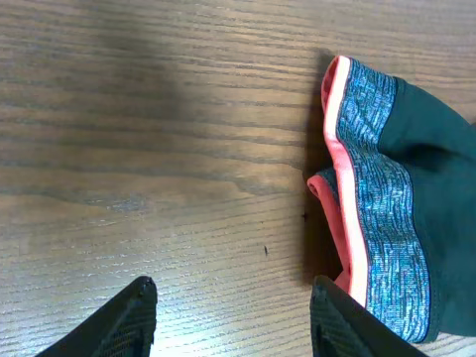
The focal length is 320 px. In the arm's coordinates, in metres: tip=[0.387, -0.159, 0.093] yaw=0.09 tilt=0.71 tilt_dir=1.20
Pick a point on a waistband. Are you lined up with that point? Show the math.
Waistband: pixel (383, 199)
Where the gripper would land if it went straight down: (164, 262)
Error right in the picture ~ 0.122 m
Error up in the picture ~ 0.038 m
Picture right, in the arm's axes = (cos(yaw), sin(yaw)) = (cos(0.09), sin(0.09)) = (0.996, 0.090)
Picture up, in the arm's axes = (-sin(yaw), cos(yaw)) = (-0.090, 0.996)
Move = error right * picture right + error up * picture up = 0.122 * (0.996, 0.090) + 0.038 * (-0.090, 0.996) = (0.118, 0.049) m
Goal = tip + move = (0.387, -0.159) + (0.118, 0.049) = (0.505, -0.110) m
Length of the move = sqrt(0.118**2 + 0.049**2) = 0.128 m
Lined up (within 0.02 m)? 0.128 >= 0.02, so no
